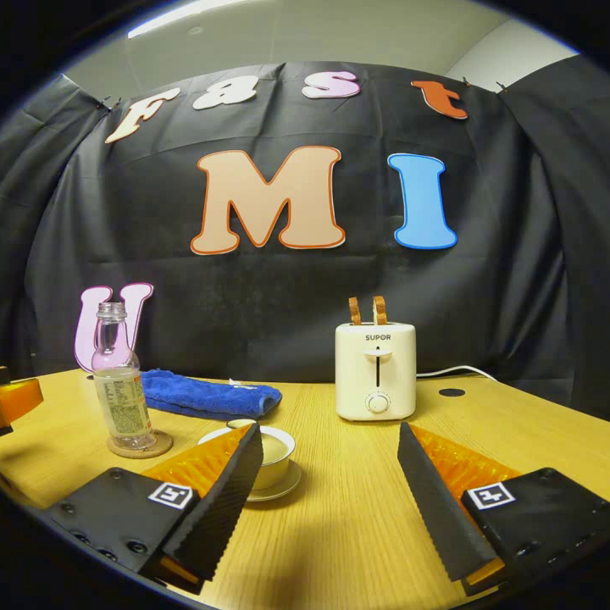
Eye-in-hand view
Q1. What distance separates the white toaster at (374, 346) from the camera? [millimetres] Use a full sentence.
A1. From the viewpoint of this photo, the white toaster at (374, 346) is 394 mm away.

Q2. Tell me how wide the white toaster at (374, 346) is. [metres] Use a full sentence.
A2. The physical width of the white toaster at (374, 346) comes out to 0.125 m.

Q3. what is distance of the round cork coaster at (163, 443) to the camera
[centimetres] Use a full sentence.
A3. Seen from the camera, the round cork coaster at (163, 443) lies at a depth of 26.6 cm.

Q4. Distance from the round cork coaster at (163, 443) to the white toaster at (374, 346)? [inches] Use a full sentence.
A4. The distance separating the white toaster at (374, 346) and the round cork coaster at (163, 443) is roughly 13.4 in.

